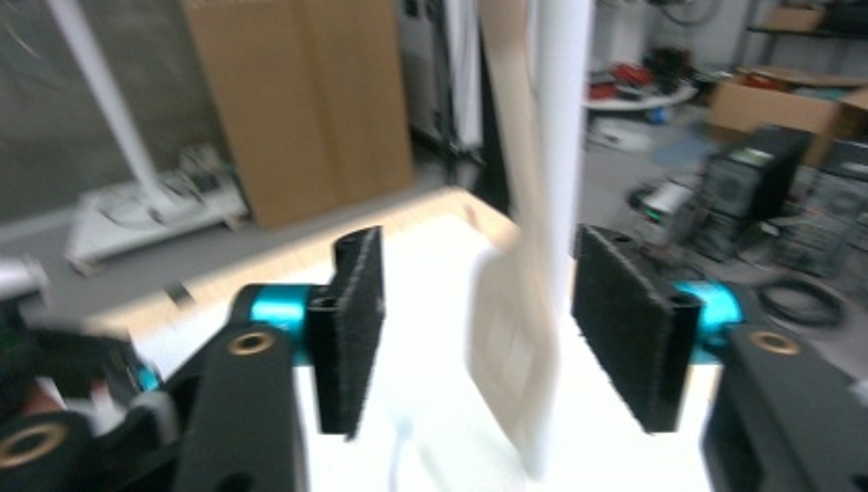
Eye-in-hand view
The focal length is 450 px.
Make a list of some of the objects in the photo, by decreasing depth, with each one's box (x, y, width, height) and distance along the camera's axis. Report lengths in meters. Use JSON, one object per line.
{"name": "cardboard box", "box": [708, 78, 160, 88], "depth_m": 2.046}
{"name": "brown cardboard panel", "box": [708, 82, 129, 51], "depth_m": 2.030}
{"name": "brown cardboard panel", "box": [743, 66, 125, 22], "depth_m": 2.001}
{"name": "white metal pole", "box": [47, 0, 121, 209], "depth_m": 1.778}
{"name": "brown cardboard panel", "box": [307, 0, 104, 201], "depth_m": 1.728}
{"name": "cardboard box", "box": [184, 0, 227, 228], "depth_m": 1.724}
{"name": "brown cardboard panel", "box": [186, 2, 154, 226], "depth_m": 1.569}
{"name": "black electronic device", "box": [774, 141, 94, 136], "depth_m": 1.322}
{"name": "black electronic device", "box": [692, 125, 119, 135], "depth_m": 1.312}
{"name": "coiled black cable", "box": [755, 277, 88, 51], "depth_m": 1.244}
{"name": "white metal pole", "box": [534, 0, 60, 316], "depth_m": 0.151}
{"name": "black electronic device", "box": [702, 324, 166, 168], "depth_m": 0.060}

